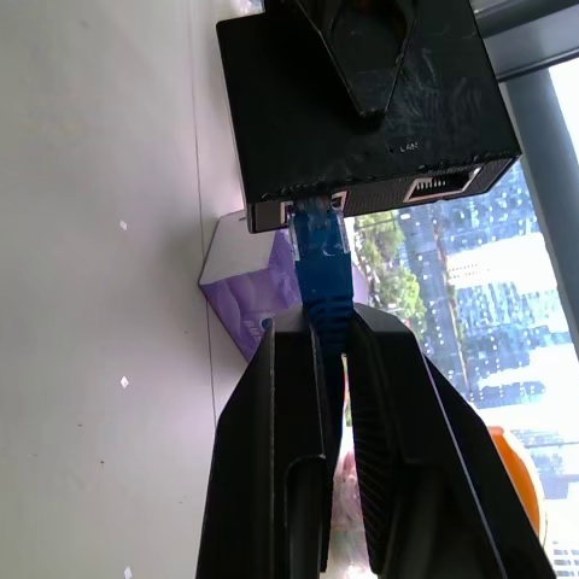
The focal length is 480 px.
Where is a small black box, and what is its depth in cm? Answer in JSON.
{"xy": [440, 141], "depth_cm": 9.6}
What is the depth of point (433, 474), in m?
0.059
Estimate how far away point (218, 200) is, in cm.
43.2
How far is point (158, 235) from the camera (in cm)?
32.8
